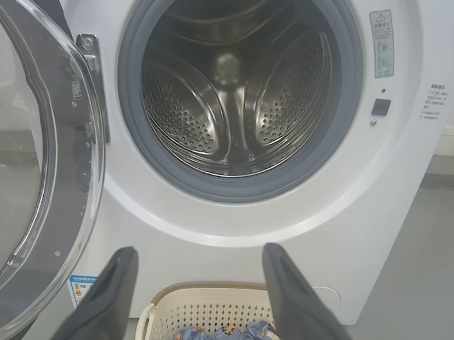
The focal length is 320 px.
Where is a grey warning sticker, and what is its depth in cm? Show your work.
Position in the image: (381, 16)
Edge pixels: (380, 11), (386, 77)
Apparent span = sqrt((386 - 380)^2 + (77 - 11)^2) = 66 px
True span: about 7.9 cm
Distance = focal length * true span / apparent span = 320 * 7.9 / 66 = 38.3 cm
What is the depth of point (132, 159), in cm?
46.7
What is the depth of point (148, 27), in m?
0.379
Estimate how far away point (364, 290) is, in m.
0.581
